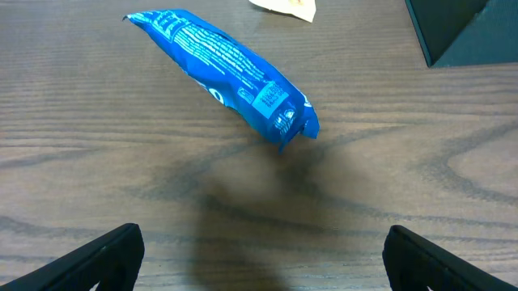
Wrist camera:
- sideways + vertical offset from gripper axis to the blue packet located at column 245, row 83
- left 0.4 inches, then up 1.2 inches
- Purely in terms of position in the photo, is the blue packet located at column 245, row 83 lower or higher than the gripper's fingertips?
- higher
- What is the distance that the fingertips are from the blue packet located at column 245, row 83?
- 4.8 inches
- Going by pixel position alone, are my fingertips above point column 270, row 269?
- yes
